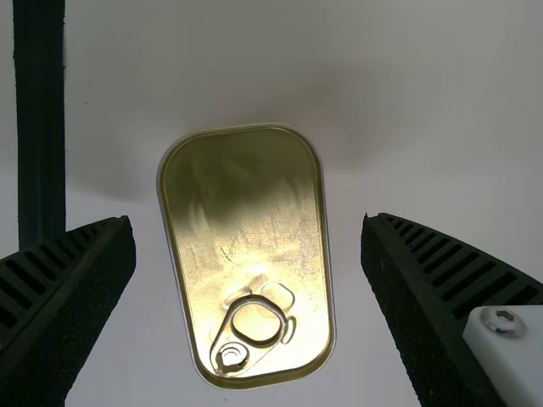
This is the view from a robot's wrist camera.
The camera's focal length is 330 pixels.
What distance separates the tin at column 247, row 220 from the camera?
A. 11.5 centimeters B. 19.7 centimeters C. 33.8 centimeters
A.
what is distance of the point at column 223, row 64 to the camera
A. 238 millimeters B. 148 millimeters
B.
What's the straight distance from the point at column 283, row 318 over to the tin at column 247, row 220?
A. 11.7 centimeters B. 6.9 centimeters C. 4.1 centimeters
C.
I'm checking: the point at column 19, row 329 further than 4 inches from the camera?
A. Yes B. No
B.
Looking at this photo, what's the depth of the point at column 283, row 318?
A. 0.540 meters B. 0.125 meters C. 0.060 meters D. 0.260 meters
B.
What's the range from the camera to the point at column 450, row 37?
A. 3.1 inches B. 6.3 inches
B.
